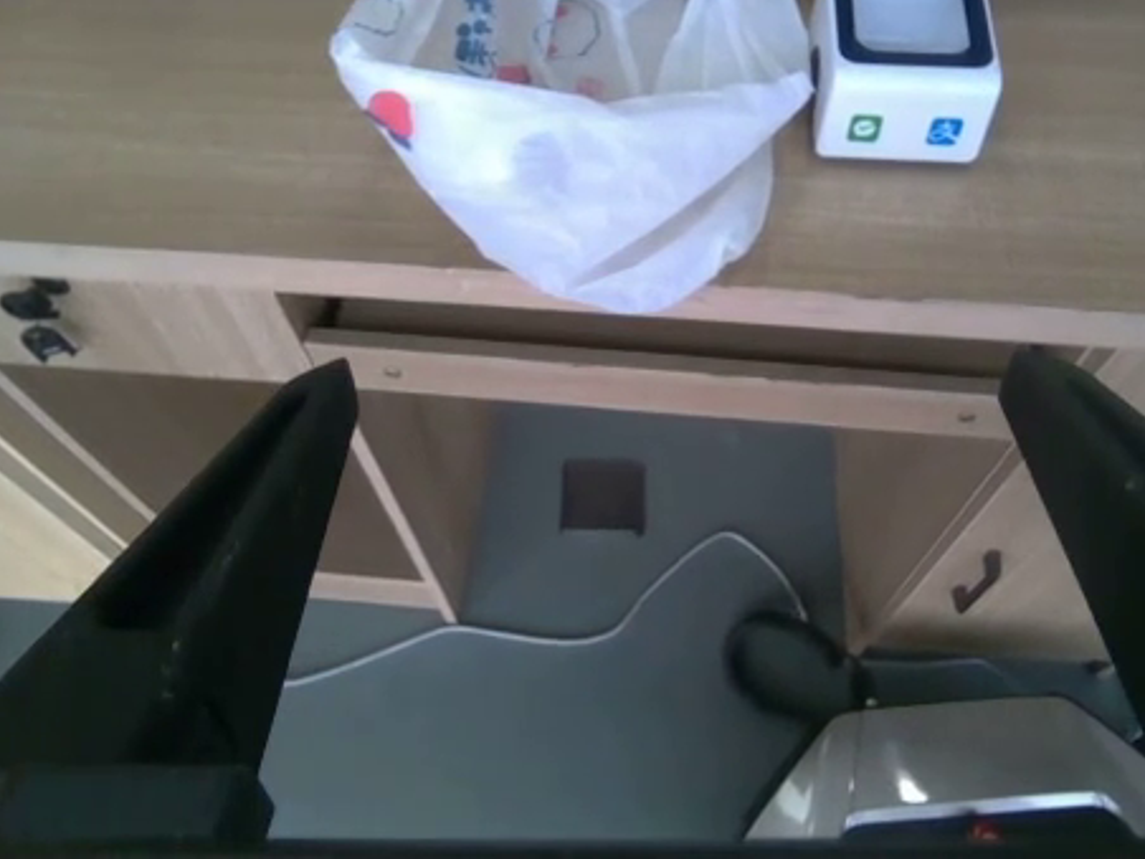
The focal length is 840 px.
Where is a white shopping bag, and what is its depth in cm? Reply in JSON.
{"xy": [550, 138], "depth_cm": 39.5}
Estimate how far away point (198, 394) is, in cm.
94.4
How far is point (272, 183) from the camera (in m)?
0.497
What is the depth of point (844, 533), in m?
1.127
